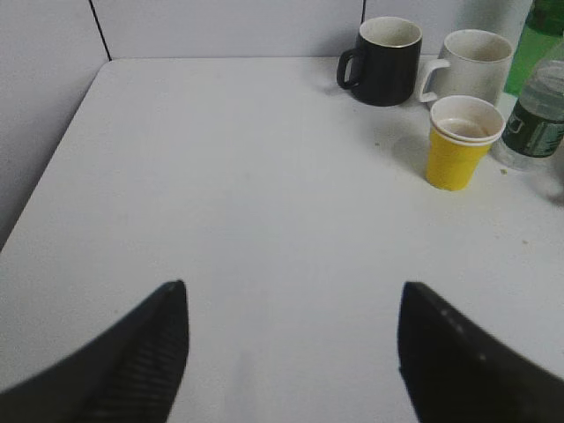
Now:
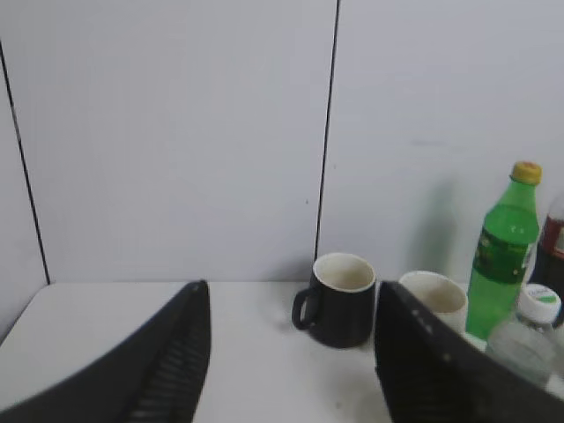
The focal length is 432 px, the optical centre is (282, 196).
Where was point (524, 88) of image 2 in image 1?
out of view
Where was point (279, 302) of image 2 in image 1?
[323, 72]
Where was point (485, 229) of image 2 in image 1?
out of view
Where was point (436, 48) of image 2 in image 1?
out of view
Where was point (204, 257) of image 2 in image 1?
[249, 31]
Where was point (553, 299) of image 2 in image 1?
out of view
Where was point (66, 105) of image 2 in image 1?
out of view
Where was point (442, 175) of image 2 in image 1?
out of view
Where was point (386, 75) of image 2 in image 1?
out of view
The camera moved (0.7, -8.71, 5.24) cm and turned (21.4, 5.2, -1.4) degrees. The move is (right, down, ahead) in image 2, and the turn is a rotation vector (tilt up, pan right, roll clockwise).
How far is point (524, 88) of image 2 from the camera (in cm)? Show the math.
In image 1: out of view, so can't triangulate
Depth by eye ≈ 57.3 cm
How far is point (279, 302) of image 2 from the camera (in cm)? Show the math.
In image 1: (323, 72)
Lens distortion: small
With the camera's turn undone = (323, 72) rotated by (-21.4, -5.2, 1.4) degrees = (283, 238)
Shift in y = 238 - 302 = -64 px
Pixels from centre = 238 - 196 = 42 px
Depth = (focal length × move down - pixels from centre × move ahead) / shift = (432 × (-8.71) - 42 × 5.24) / (-64) = (-3762.72 - 220.08) / (-64) = -3982.8 / (-64) = 62.2 cm
